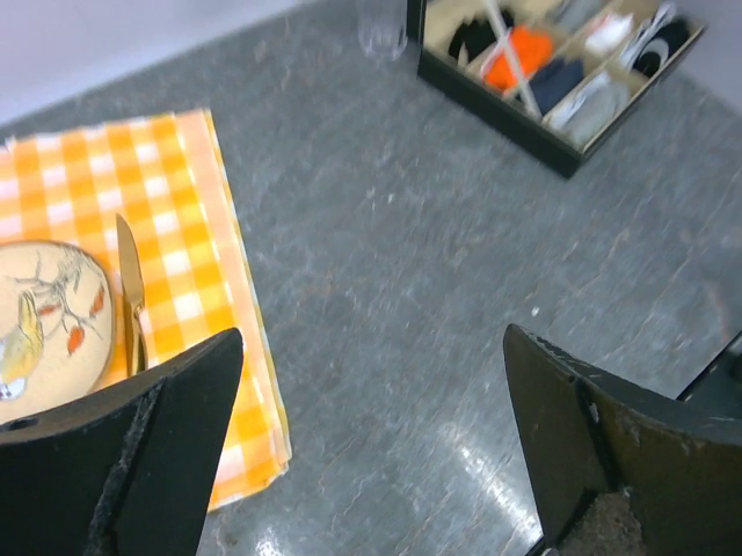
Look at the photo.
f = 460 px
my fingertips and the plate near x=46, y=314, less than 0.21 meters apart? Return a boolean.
False

